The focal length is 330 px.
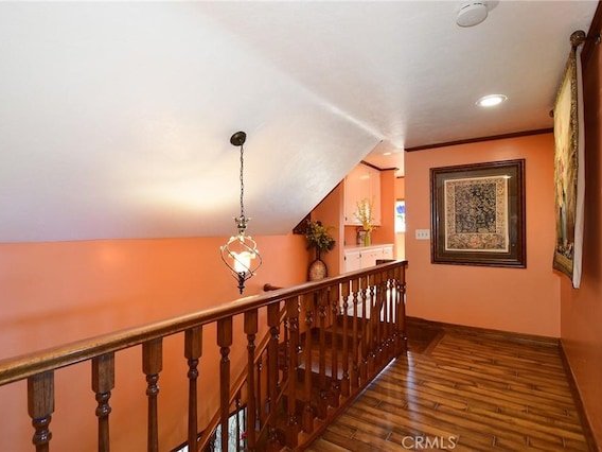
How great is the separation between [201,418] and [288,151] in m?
2.87

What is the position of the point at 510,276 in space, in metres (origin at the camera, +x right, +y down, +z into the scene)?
(2.24, 0.54, 3.57)

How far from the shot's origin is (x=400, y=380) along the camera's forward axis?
265cm

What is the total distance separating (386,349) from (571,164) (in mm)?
1911

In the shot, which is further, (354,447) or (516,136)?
(516,136)

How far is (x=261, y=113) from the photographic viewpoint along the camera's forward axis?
2.29 metres

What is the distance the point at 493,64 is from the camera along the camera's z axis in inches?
79.0

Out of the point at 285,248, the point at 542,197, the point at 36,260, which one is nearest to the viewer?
the point at 36,260

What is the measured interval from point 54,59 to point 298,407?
10.2ft

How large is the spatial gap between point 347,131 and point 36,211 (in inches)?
96.2

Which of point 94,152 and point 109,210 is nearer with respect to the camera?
point 94,152

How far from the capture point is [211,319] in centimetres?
127

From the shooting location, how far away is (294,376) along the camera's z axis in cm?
179

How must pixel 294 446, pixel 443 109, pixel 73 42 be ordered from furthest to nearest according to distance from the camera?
pixel 443 109 > pixel 294 446 > pixel 73 42

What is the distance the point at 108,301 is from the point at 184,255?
78 centimetres

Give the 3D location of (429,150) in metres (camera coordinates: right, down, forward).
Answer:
(1.56, -0.92, 4.03)

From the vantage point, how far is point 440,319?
12.9 ft

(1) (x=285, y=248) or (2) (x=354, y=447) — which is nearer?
(2) (x=354, y=447)

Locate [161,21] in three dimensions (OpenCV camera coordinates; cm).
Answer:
(-64, -93, 151)

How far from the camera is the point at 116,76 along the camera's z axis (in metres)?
1.64

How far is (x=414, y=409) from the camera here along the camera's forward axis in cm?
224

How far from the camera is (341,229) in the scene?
466cm

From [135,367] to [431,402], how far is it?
2439 millimetres
